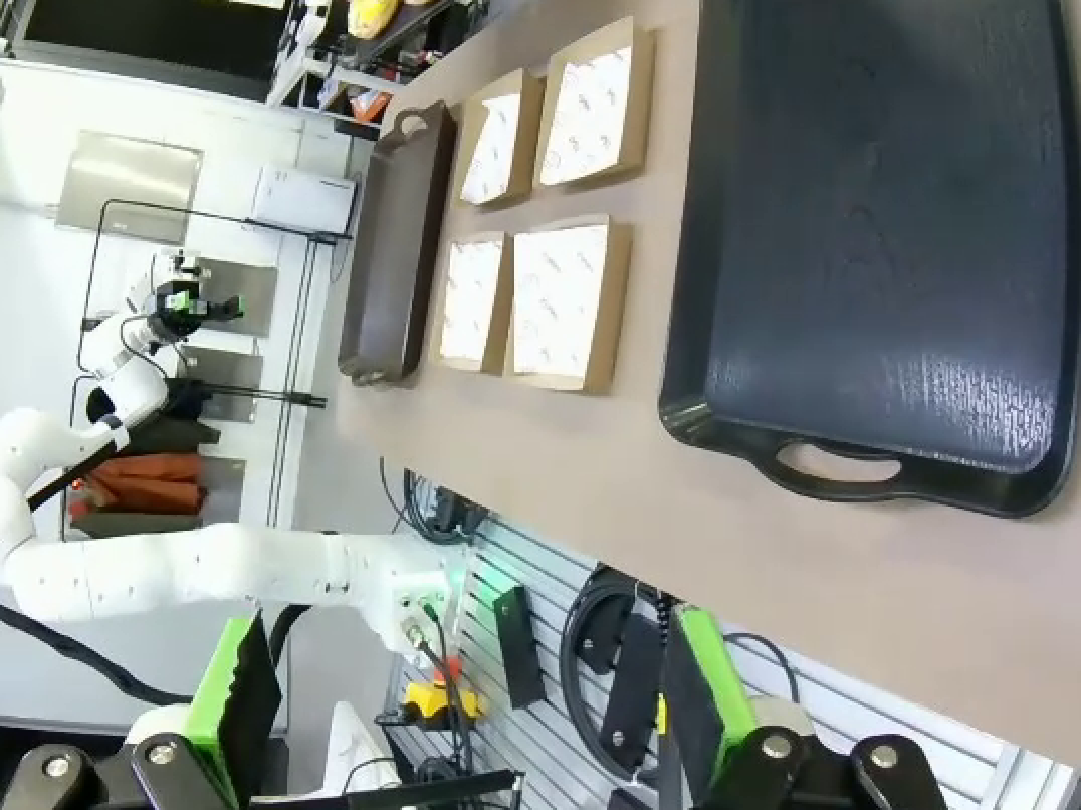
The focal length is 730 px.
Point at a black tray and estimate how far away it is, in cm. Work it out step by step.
Location: (406, 177)
Opposite edges: (374, 383), (418, 111)
Size in the image = sqrt((418 - 374)^2 + (383 - 111)^2) = 276 px
Physical size ≈ 40.9 cm
Depth = focal length * physical size / size in the image = 730 * 40.9 / 276 = 108.2 cm
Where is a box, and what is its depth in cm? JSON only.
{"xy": [595, 119], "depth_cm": 62.4}
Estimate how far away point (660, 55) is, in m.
0.559
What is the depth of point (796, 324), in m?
0.417
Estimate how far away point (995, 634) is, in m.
0.282
